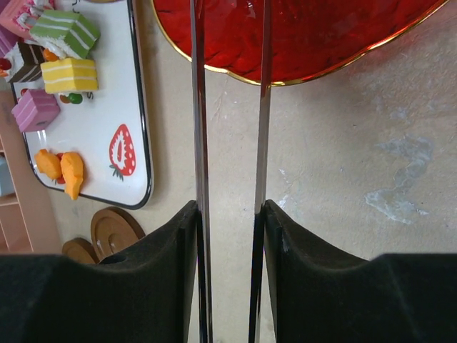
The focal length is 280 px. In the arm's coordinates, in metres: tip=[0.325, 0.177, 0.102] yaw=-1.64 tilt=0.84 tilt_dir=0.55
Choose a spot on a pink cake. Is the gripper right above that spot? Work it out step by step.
Pink cake: at (37, 108)
Where the gripper would land: (292, 172)
Offset right in the picture ~ -0.317 m
Offset up in the picture ~ 0.049 m
Picture right, in the arm's axes = (cos(yaw), sin(yaw)) = (cos(-1.64), sin(-1.64)) = (-0.069, -0.998)
Picture up, in the arm's axes = (-sin(yaw), cos(yaw)) = (0.998, -0.069)
Move = offset right * picture right + offset up * picture up = -0.317 * (-0.069, -0.998) + 0.049 * (0.998, -0.069) = (0.071, 0.313) m
New position = tip + move = (0.325, 0.177) + (0.071, 0.313) = (0.396, 0.490) m
Distance to move = sqrt(0.071**2 + 0.313**2) = 0.321 m
Lined up (within 0.02 m)? 0.321 >= 0.02, so no
